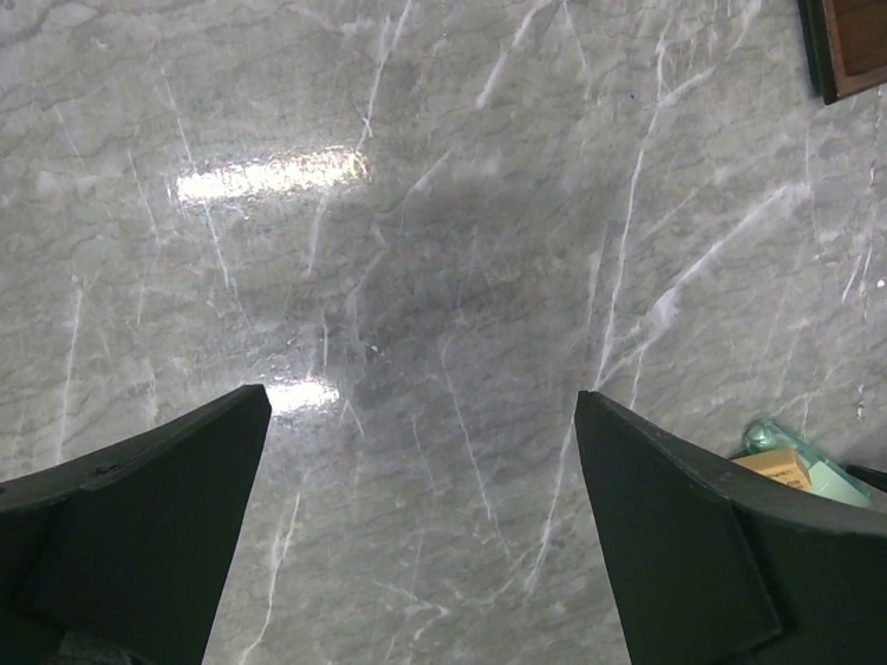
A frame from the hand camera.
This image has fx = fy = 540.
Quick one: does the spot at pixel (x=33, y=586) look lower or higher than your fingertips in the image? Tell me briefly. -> In the image, the spot at pixel (x=33, y=586) appears lower than the fingertips.
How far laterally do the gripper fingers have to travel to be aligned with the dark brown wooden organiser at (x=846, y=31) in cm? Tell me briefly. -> About 17.6 centimetres to the right, I think.
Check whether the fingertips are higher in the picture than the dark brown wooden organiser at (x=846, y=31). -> No.
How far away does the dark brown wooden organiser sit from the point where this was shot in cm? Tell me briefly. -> About 22.9 centimetres.
